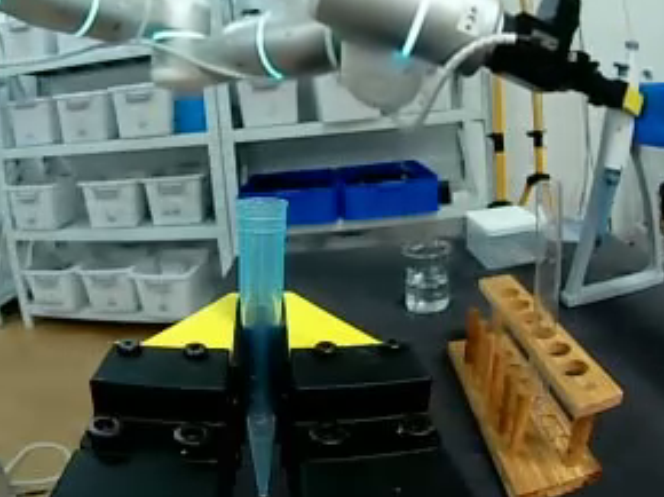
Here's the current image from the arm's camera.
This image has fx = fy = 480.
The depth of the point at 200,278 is 2.245 meters.
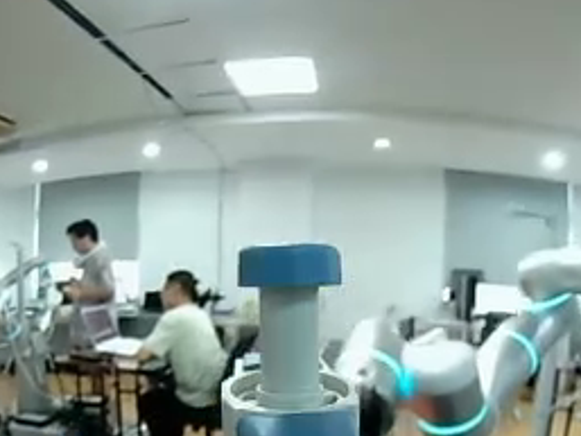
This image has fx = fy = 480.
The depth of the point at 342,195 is 5.663 meters.
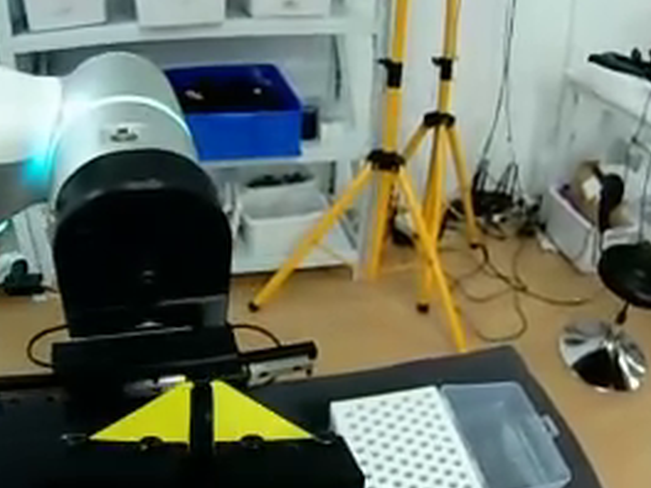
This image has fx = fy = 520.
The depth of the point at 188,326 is 0.203 meters.
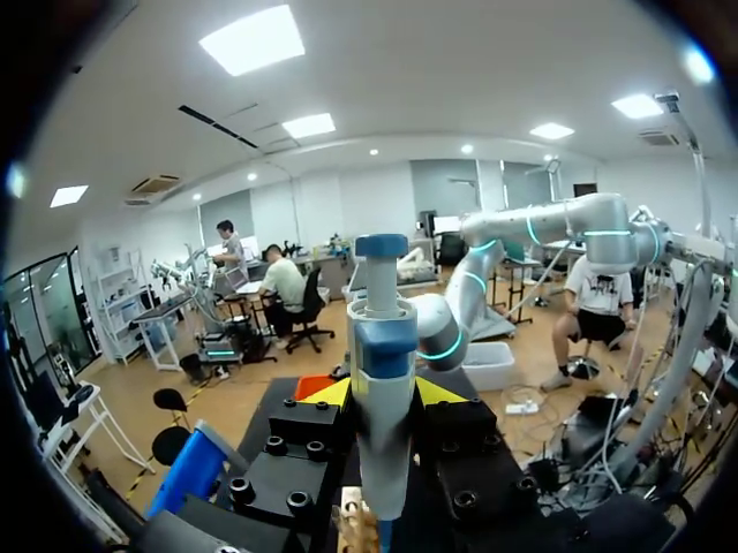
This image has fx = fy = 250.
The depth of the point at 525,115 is 2.309 meters.
